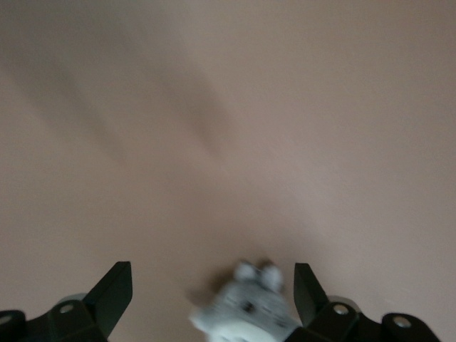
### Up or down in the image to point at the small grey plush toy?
Direction: down.

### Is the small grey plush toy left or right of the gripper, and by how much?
Roughly 2.9 cm right.

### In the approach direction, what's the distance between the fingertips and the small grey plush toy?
10.2 cm or so.

